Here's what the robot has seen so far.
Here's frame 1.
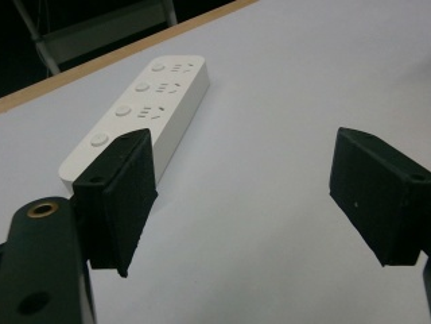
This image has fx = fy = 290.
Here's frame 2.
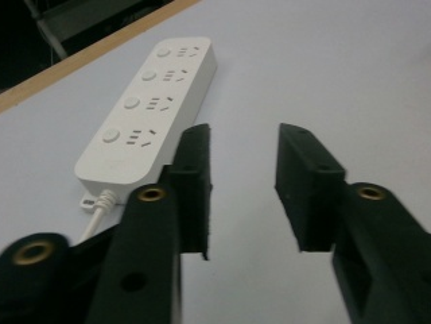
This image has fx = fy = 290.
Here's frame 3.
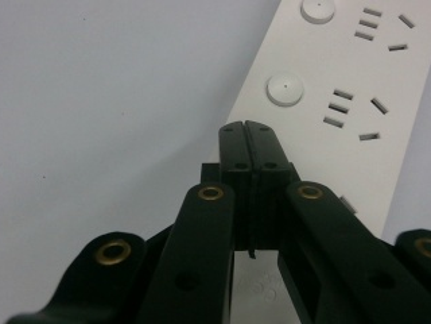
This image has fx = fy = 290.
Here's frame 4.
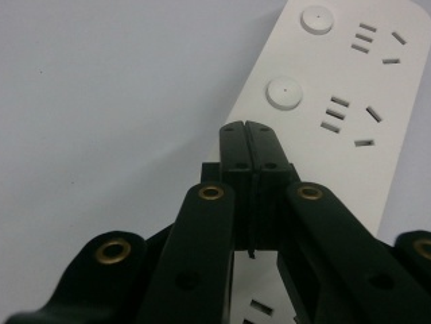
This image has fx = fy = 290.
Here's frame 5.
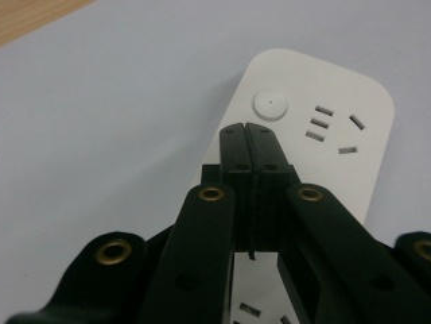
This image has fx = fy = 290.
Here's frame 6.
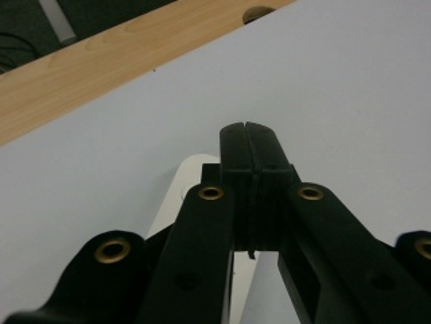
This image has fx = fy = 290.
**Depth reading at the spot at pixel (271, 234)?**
8.7 cm

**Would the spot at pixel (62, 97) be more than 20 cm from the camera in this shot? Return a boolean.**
true

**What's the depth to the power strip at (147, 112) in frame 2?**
26.4 cm

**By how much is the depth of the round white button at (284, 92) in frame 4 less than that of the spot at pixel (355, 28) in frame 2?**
21.8 cm

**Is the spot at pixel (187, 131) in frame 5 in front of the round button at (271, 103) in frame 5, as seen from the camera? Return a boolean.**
false

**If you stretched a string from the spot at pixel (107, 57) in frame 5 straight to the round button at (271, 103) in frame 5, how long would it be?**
11.0 cm

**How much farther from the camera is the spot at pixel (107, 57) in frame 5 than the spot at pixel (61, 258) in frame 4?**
4.6 cm

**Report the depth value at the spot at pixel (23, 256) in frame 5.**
14.2 cm

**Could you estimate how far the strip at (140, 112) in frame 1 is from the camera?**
27.4 cm

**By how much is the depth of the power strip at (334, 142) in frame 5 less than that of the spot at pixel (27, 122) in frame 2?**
22.7 cm

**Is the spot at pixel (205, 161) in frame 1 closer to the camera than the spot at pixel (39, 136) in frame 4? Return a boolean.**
false

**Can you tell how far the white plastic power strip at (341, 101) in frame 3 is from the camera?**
11.5 cm

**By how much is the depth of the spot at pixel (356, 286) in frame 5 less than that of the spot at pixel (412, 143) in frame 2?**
17.2 cm

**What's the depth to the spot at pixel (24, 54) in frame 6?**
127.2 cm

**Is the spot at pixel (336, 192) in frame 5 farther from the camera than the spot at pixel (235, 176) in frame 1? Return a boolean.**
false

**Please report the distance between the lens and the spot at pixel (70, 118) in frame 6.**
24.9 cm

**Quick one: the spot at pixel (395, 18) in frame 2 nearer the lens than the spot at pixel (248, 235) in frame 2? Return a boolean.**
false

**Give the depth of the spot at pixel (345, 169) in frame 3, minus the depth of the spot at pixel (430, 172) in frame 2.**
-9.4 cm

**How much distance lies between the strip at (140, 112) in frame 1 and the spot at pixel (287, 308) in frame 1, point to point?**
20.2 cm

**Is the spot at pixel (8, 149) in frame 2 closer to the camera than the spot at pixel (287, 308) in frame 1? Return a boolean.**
false

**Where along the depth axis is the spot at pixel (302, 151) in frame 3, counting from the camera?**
11.2 cm

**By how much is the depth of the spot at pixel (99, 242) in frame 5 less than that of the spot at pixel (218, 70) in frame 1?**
31.4 cm

